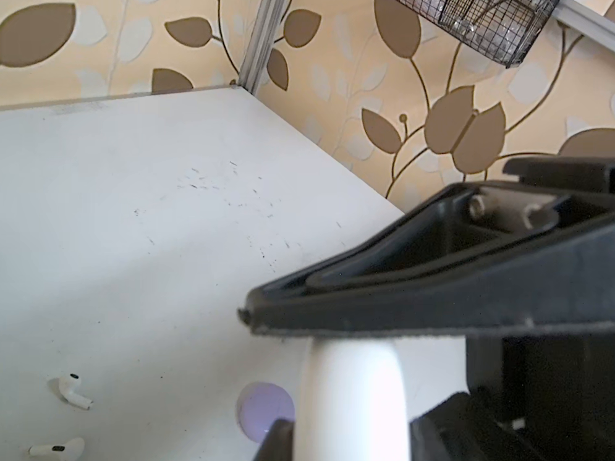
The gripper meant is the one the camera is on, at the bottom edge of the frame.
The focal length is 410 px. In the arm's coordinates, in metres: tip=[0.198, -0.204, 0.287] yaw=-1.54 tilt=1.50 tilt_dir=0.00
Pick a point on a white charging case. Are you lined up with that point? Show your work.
White charging case: pixel (350, 395)
Spot straight below the gripper: (351, 447)
Offset right in the picture ≈ -0.011 m
Offset up in the picture ≈ -0.006 m (as if seen from straight overhead; perspective puts the point's pixel above the landing spot)
Picture right, in the arm's axes = (cos(yaw), sin(yaw)) = (cos(-1.54), sin(-1.54)) = (0.031, -1.000)
Picture up, in the arm's axes = (-sin(yaw), cos(yaw)) = (1.000, 0.031)
Move = offset right × picture right + offset up × picture up = -0.011 × (0.031, -1.000) + (-0.006) × (1.000, 0.031) = (-0.006, 0.011) m
Target = tip + move = (0.198, -0.204) + (-0.006, 0.011) = (0.192, -0.193) m
Length of the move = √((-0.006)² + 0.011²) = 0.013 m
Lined up (within 0.02 m)? 0.013 < 0.02, so yes
